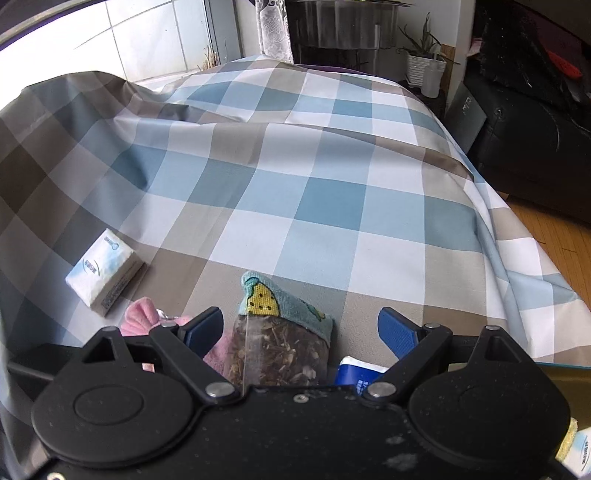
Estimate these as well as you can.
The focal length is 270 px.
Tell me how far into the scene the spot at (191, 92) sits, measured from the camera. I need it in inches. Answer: 16.3 in
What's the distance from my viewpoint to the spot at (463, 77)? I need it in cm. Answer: 76.1 cm
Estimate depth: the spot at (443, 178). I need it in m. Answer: 0.288 m
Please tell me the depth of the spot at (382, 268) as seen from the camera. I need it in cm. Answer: 22.4 cm
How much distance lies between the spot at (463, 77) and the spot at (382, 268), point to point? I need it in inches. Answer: 39.1 in
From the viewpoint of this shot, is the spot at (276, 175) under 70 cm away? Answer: yes
